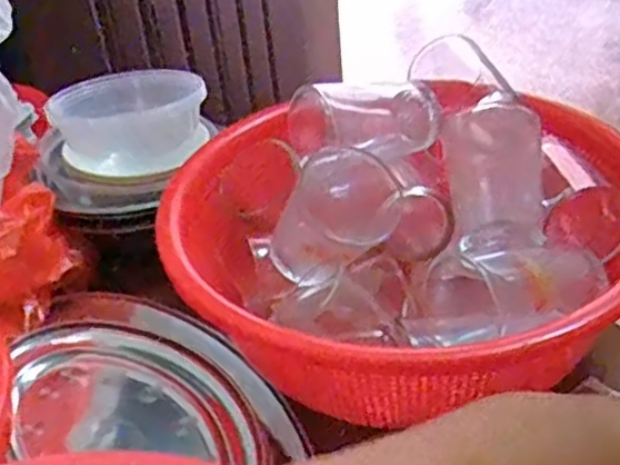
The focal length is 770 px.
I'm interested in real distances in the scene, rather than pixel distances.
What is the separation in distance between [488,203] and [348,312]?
0.122 meters

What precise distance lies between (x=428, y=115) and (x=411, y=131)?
2.3 centimetres

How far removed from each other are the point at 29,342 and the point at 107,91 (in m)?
0.218

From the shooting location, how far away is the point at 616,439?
0.319m

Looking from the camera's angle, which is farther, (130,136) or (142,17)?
(142,17)

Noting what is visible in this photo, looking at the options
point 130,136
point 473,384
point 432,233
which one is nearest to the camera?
point 473,384

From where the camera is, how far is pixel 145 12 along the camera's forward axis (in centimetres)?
142.8

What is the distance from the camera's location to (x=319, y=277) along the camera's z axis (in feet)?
1.507

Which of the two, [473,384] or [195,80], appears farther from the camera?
[195,80]

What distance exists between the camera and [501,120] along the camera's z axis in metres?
0.468

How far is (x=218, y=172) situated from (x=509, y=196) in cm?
18.6

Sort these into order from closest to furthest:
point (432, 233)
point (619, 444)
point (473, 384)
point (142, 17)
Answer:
point (619, 444), point (473, 384), point (432, 233), point (142, 17)

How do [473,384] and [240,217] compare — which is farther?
[240,217]

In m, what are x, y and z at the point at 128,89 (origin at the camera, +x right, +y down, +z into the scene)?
(-0.143, -0.112, 0.617)

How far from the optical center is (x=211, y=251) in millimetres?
488

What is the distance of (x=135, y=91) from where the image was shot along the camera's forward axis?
618 millimetres

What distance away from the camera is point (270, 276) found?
493 millimetres

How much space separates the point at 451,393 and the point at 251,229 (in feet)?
0.647

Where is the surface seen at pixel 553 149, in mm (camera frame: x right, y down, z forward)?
(157, -53, 497)

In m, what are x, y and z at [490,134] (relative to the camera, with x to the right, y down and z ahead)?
(0.112, -0.061, 0.479)

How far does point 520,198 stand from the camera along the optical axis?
0.487 metres

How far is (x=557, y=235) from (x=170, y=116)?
30.5 centimetres

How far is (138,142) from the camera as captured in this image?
2.009 feet
